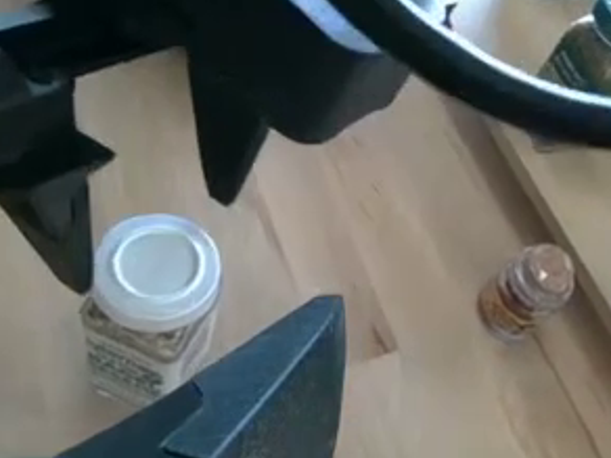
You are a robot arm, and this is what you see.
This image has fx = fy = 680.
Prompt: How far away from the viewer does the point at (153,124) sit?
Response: About 42.9 centimeters.

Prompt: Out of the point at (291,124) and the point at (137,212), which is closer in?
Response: The point at (291,124).

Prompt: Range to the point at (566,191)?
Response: About 41.4 centimeters.

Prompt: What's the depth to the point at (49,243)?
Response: About 21.3 centimeters.

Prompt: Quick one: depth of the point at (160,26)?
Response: About 17.8 centimeters.

